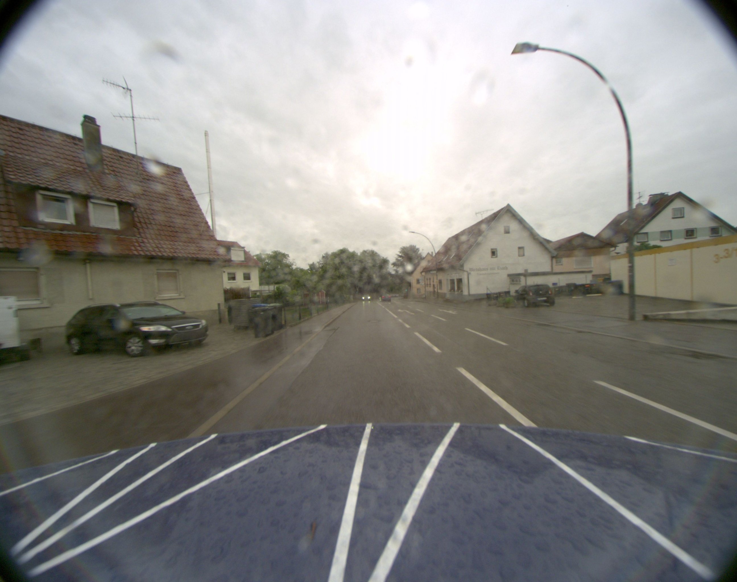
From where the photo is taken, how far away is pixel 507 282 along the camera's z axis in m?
29.1

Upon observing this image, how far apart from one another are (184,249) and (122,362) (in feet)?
24.4

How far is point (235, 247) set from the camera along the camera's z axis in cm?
3219

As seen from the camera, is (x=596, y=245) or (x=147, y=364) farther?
(x=596, y=245)

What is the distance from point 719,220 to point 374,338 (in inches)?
1702

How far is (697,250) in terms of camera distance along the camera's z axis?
12494 mm

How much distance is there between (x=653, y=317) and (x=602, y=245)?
891 inches

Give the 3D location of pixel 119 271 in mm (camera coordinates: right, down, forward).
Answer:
(-10224, -900, 10555)

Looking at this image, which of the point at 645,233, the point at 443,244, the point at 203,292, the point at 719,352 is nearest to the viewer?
the point at 719,352

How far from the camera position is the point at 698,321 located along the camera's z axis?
27.3 feet

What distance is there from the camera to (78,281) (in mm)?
9626

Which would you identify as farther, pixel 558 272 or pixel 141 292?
pixel 558 272

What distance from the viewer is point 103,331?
7254mm

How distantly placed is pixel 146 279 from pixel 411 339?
38.2 ft

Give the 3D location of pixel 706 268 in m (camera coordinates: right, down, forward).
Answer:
(15.66, -1.20, 12.04)

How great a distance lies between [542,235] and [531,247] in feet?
27.3

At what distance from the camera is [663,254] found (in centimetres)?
1497

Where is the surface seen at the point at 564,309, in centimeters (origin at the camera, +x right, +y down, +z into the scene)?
(1128, 92, 1501)

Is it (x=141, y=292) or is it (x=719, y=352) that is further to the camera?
(x=141, y=292)

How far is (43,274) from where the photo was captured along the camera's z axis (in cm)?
893

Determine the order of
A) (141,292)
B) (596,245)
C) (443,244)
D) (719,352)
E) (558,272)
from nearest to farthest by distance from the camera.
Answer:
(719,352) < (141,292) < (558,272) < (596,245) < (443,244)

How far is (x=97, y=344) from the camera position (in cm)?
722

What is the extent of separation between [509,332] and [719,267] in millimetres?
10626
